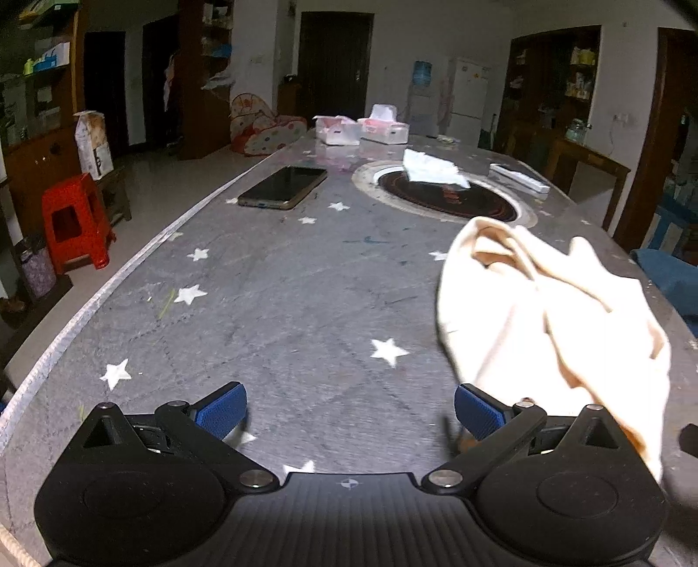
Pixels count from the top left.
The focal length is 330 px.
closest between the spot at pixel (382, 356) and the spot at pixel (104, 181) - The spot at pixel (382, 356)
the spot at pixel (430, 440) compared to the spot at pixel (221, 452), nearer - The spot at pixel (221, 452)
farther target (the spot at pixel (375, 360), the spot at pixel (476, 126)) - The spot at pixel (476, 126)
the spot at pixel (558, 458) depth from viewpoint - 0.057 metres
